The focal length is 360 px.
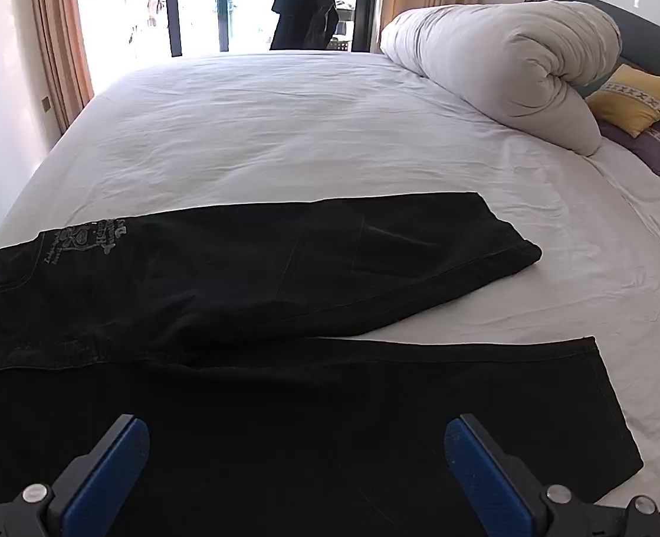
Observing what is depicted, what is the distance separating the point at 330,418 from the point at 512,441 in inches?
7.06

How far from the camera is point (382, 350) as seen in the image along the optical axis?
328 mm

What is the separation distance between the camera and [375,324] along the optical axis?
345 mm

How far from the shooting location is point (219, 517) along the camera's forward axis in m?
0.204

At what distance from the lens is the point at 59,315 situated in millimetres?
295

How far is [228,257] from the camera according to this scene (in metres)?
0.388

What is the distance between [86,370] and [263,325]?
0.172m

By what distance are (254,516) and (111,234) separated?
1.185ft

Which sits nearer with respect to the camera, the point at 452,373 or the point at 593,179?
the point at 452,373

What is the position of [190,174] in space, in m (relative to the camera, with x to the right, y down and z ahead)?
(-0.221, -0.156, 0.541)

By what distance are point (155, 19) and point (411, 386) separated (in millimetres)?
3379

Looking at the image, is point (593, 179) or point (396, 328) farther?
point (593, 179)

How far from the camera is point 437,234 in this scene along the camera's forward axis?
0.468 meters

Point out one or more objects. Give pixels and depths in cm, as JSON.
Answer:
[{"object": "rolled duvet", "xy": [508, 61], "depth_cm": 78.9}, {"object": "white bed sheet", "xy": [295, 138], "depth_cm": 67.7}]

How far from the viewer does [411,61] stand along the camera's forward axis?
115.5cm

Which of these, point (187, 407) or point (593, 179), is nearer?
point (187, 407)

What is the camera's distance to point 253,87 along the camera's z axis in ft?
3.041

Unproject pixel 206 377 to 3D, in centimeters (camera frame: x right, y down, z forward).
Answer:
(-10.2, 8.9, 27.6)
